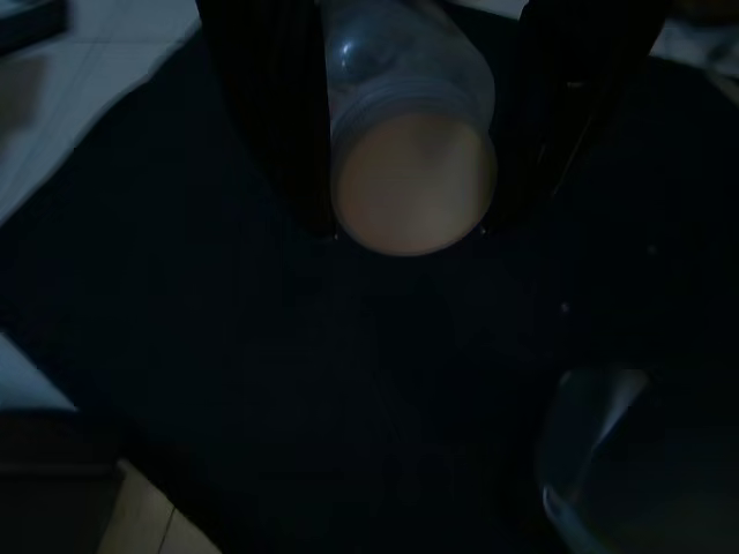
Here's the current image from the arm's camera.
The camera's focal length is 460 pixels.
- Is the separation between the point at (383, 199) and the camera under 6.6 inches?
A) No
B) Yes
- B
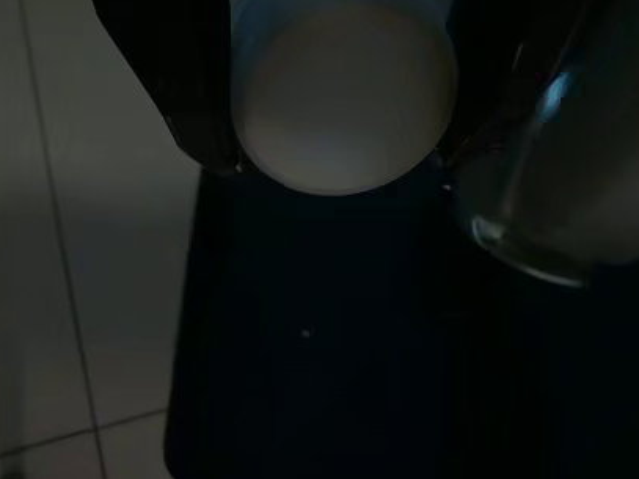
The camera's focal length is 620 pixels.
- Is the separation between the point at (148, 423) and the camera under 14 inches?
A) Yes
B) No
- B
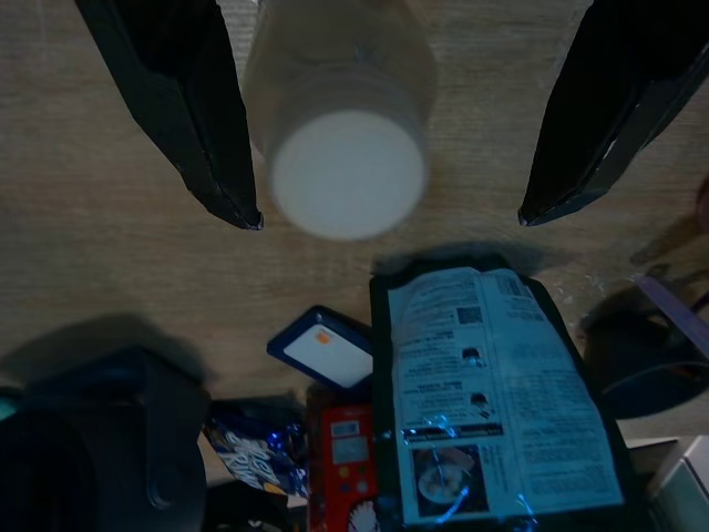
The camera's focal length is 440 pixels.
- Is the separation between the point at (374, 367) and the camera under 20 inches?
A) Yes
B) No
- A
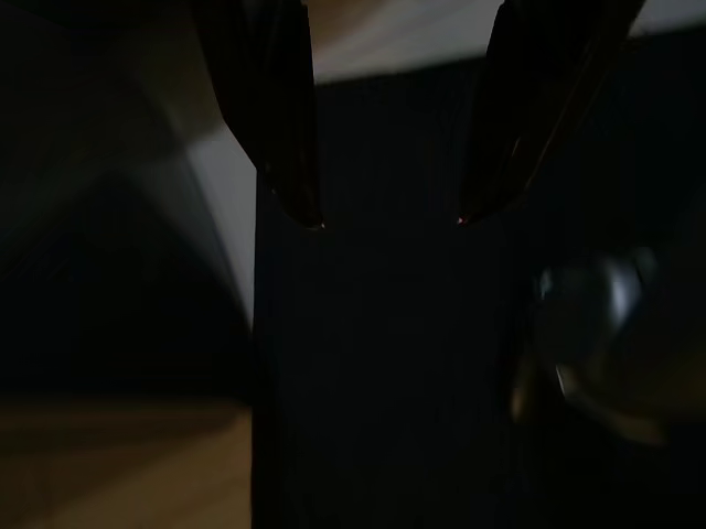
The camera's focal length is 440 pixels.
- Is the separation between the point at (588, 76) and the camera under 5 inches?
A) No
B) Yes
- B
